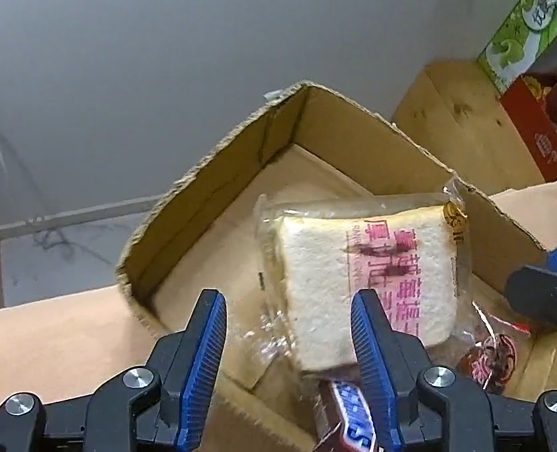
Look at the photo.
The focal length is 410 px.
**Question:** Depth of the point at (x=374, y=0) from the viewer (centimeters)? Round it. Leave out the unit.
**Answer:** 55

**Question:** The point at (x=284, y=178) or the point at (x=107, y=127): which one is nearer the camera?
**Answer:** point at (x=284, y=178)

**Question:** I'm trying to figure out how much farther back the point at (x=432, y=40) is than the point at (x=358, y=250). Any idea (centimeters)? Round it. Leave out the unit.
**Answer:** 48

